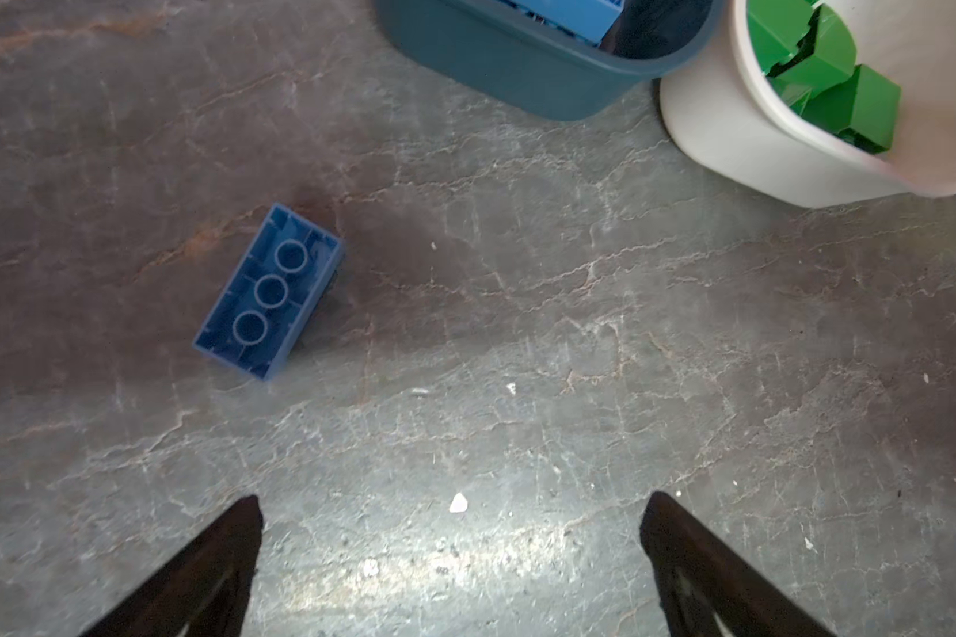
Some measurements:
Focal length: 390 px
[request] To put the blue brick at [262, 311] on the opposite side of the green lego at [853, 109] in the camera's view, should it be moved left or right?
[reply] right
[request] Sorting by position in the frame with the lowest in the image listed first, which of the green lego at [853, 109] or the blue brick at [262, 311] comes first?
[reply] the blue brick
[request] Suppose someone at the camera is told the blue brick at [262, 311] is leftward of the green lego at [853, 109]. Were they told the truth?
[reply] yes
